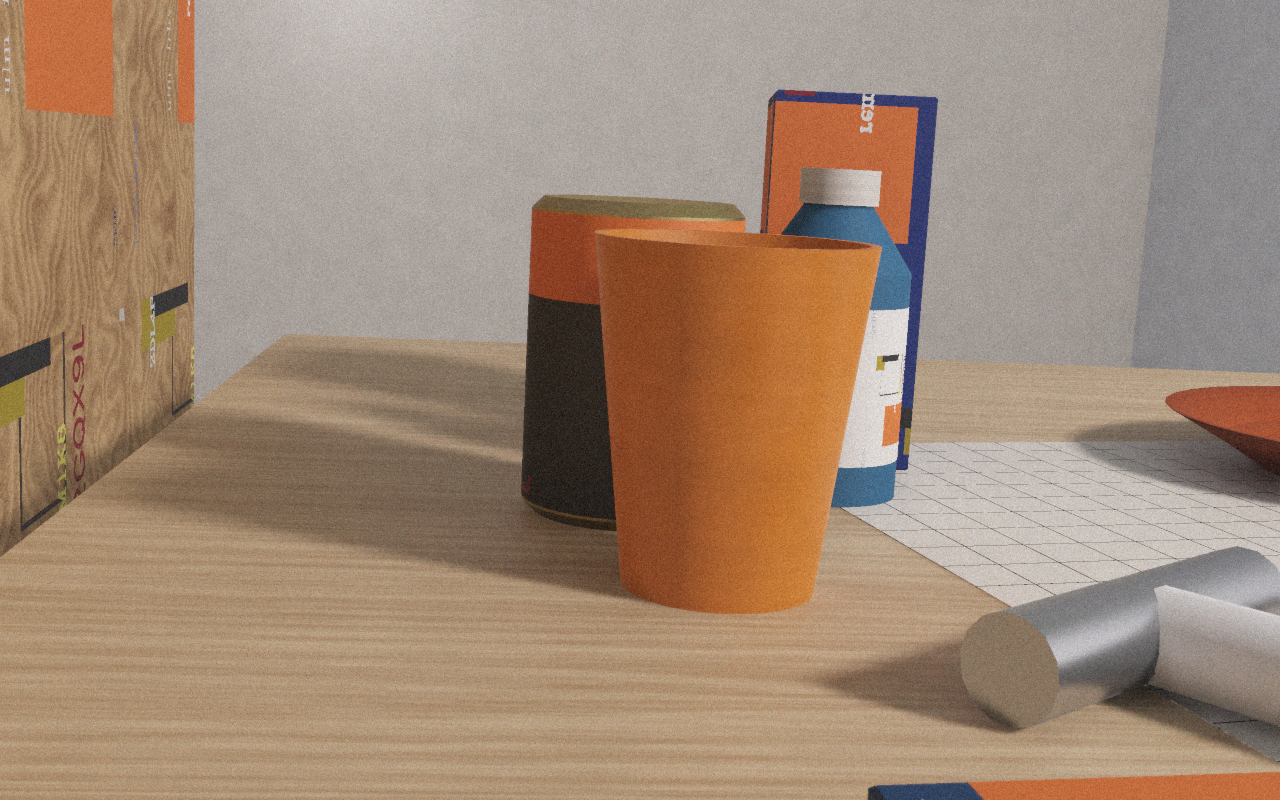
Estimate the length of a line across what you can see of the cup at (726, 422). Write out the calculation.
Physical size ≈ 6.7 cm
Endpoints: (608, 416), (845, 429)
Size in the image = √((845 - 608)² + (429 - 416)²) = 237 px
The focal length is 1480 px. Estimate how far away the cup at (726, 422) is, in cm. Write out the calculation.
Depth = focal length × physical size / size in the image = 1480 × 6.7 / 237 = 41.8 cm
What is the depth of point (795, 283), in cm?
38.9
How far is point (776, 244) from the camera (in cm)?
46.0
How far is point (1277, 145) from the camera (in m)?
3.75
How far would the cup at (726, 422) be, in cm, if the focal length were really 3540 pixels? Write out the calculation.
Depth = focal length × physical size / size in the image = 3540 × 6.7 / 237 = 100.1 cm
